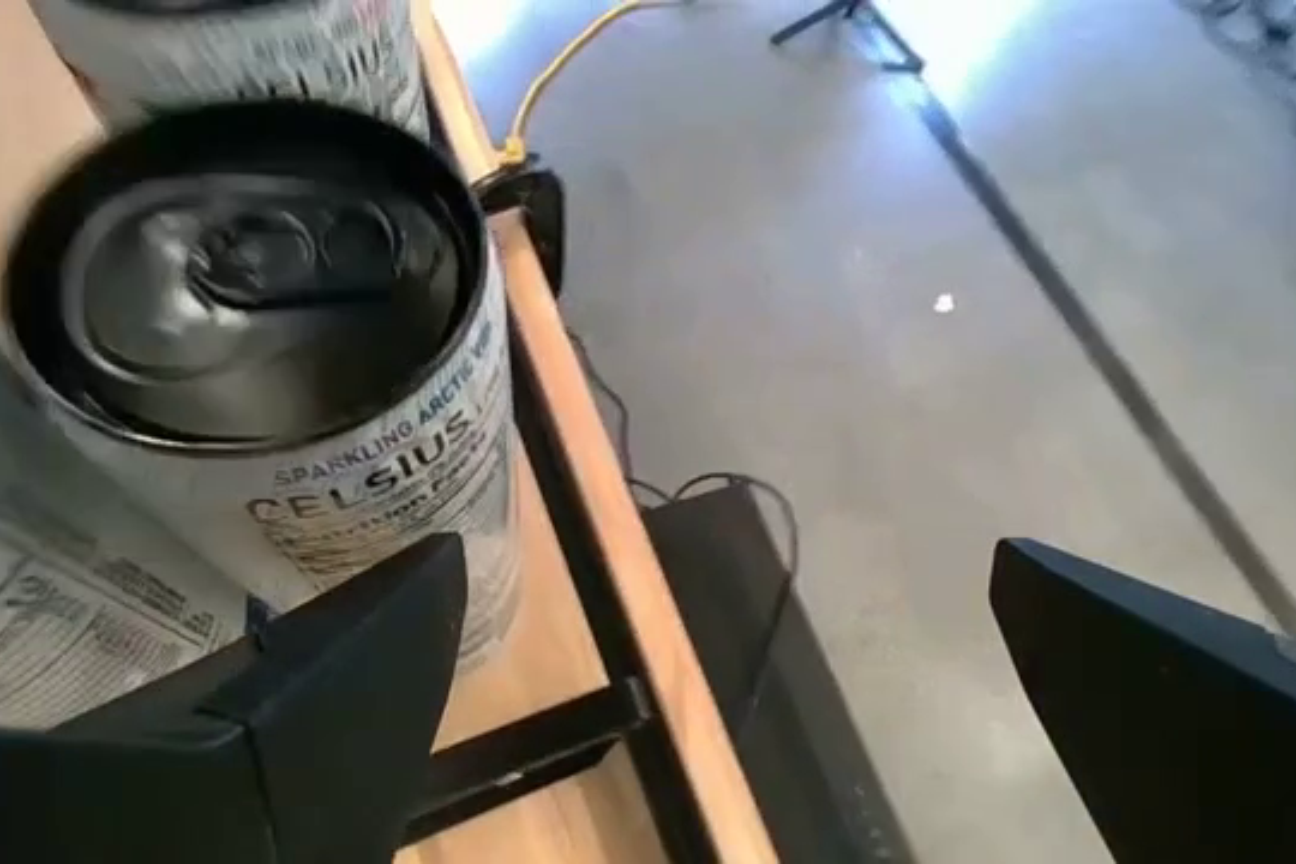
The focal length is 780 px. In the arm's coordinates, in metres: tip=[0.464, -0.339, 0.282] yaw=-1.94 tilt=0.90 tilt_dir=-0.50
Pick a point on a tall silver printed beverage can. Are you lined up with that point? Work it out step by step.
Tall silver printed beverage can: at (258, 289)
Spot straight below the gripper: (651, 706)
Error right in the image ~ -0.064 m
Error up in the image ~ 0.020 m
Image right, in the arm's axes = (cos(yaw), sin(yaw)) = (cos(-1.94), sin(-1.94)) = (-0.361, -0.933)
Image up, in the arm's axes = (-sin(yaw), cos(yaw)) = (0.933, -0.361)
Move = error right * image right + error up * image up = -0.064 * (-0.361, -0.933) + 0.020 * (0.933, -0.361) = (0.042, 0.052) m
Target = tip + move = (0.464, -0.339) + (0.042, 0.052) = (0.506, -0.287) m
Distance to move = sqrt(0.042**2 + 0.052**2) = 0.067 m
Lined up (within 0.02 m)? 0.067 >= 0.02, so no
